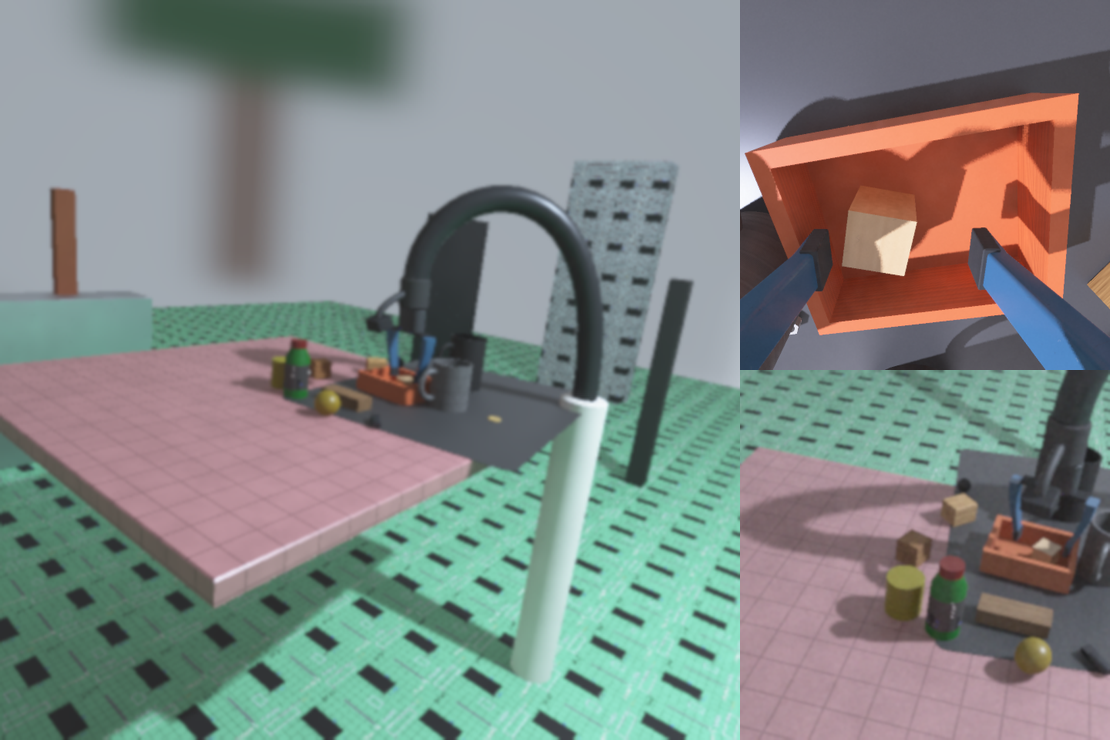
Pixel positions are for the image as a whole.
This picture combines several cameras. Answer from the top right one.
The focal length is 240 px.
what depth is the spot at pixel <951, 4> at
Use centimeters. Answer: 10.9 cm
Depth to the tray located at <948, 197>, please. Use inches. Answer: 5.5 in
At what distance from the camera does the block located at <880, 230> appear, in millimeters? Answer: 109 mm
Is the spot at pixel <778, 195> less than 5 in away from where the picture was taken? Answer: yes
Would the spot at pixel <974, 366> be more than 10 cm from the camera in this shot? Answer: yes
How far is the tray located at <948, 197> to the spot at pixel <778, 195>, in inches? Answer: 3.4 in
